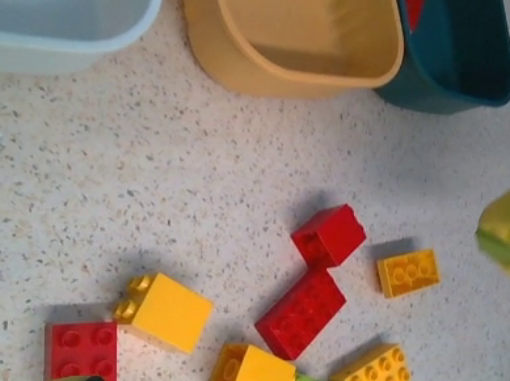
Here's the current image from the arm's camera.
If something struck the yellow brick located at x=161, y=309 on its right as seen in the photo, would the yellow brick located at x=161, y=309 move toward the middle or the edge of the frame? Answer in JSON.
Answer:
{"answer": "the edge"}
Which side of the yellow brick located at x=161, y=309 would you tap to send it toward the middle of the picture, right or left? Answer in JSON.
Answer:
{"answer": "left"}
